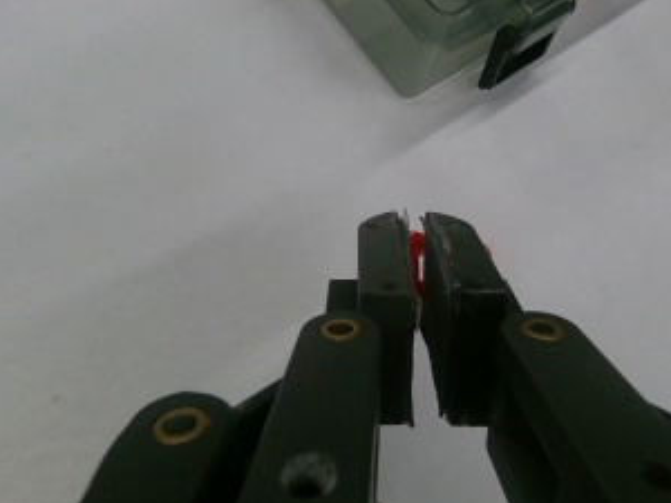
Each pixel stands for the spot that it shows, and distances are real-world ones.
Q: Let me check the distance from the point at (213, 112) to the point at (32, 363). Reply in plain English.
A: In the real scene, the point at (213, 112) and the point at (32, 363) are separated by 8.4 cm, point to point.
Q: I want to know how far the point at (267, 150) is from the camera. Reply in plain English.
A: The estimated depth of the point at (267, 150) from the camera is 14.8 cm.
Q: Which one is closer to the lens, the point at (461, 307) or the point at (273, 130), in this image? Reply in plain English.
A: Of the two, the point at (461, 307) and the point at (273, 130), the one nearest the camera is the point at (461, 307).
